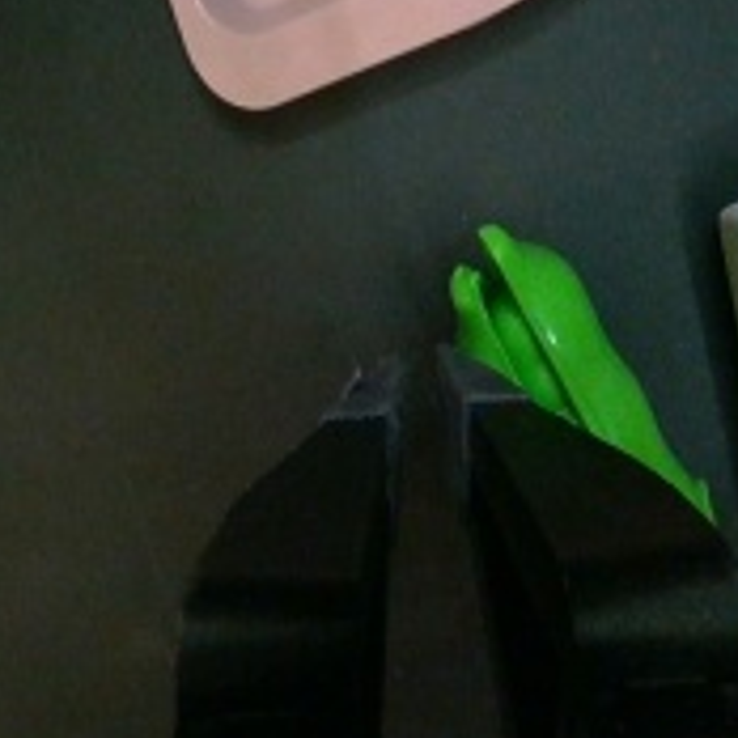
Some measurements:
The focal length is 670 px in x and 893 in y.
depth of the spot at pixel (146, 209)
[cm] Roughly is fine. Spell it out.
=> seventeen centimetres
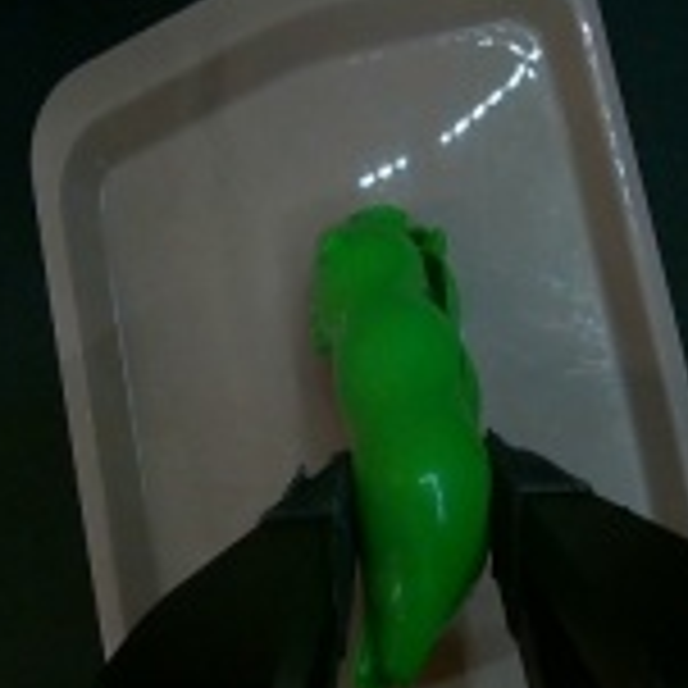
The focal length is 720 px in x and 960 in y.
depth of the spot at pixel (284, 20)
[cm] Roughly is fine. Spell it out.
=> eighteen centimetres
